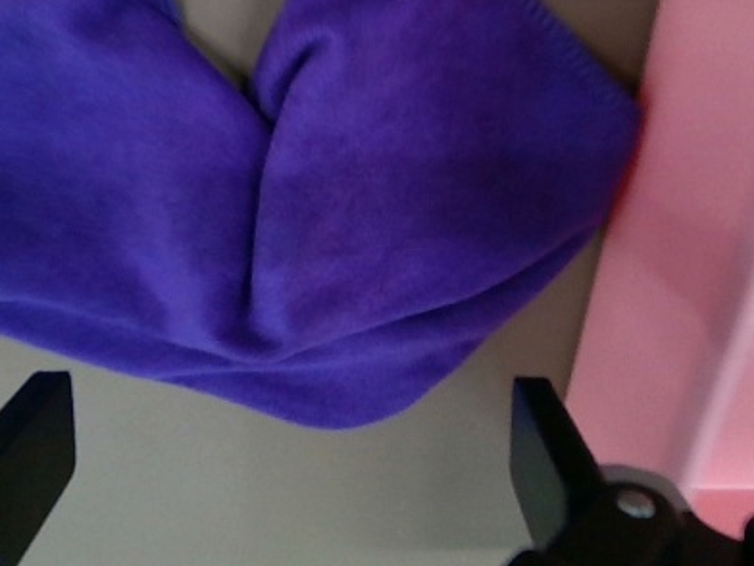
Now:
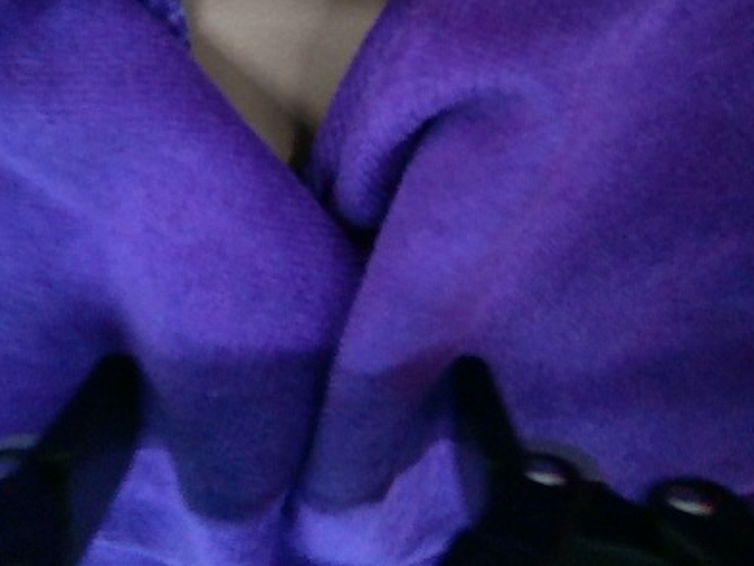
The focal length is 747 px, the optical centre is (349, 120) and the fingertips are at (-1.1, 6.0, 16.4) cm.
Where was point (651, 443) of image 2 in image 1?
[426, 230]
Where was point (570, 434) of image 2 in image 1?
[381, 224]
